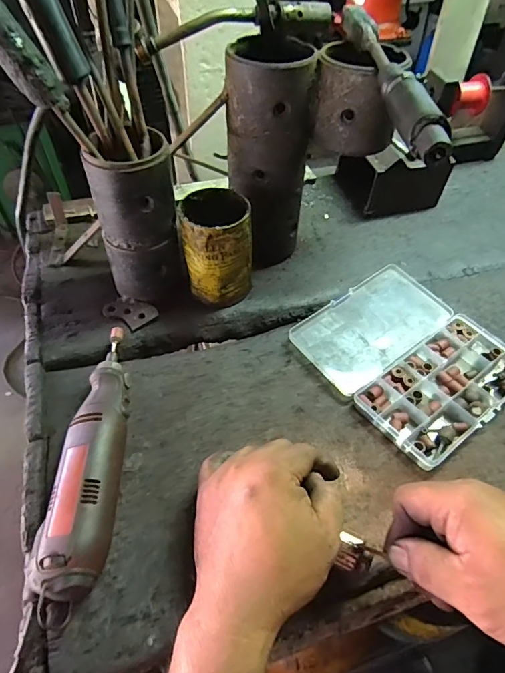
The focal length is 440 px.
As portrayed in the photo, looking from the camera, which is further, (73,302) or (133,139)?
(73,302)

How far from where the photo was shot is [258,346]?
490 mm

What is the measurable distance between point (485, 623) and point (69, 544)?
0.264 m

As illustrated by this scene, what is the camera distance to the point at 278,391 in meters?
0.456

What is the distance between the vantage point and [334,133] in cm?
44.0

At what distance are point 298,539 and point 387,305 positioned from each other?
0.312 m

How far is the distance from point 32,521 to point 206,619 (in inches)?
6.93

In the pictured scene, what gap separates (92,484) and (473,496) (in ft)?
0.878

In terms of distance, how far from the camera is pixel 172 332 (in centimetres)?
50.6

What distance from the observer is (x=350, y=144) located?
0.442 metres

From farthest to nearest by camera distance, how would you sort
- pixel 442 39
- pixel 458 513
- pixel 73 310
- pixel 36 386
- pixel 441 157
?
pixel 442 39 > pixel 73 310 > pixel 36 386 > pixel 441 157 > pixel 458 513

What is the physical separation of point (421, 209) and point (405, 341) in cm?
27.4

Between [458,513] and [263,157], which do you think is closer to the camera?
[458,513]

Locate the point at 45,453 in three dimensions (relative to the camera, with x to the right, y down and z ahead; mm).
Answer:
(-188, 106, 396)

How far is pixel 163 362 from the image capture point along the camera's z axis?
474mm

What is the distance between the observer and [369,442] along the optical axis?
42.0 centimetres

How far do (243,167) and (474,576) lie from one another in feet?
1.367

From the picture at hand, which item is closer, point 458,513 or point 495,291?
point 458,513

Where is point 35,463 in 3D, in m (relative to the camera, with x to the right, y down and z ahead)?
(-0.191, 0.112, 0.386)

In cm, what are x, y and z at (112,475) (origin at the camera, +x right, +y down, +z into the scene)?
(-11.4, 11.3, 35.6)

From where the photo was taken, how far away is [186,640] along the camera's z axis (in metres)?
0.271

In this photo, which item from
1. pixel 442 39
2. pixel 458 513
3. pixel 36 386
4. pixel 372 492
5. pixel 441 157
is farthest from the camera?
pixel 442 39

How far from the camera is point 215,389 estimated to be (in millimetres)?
454
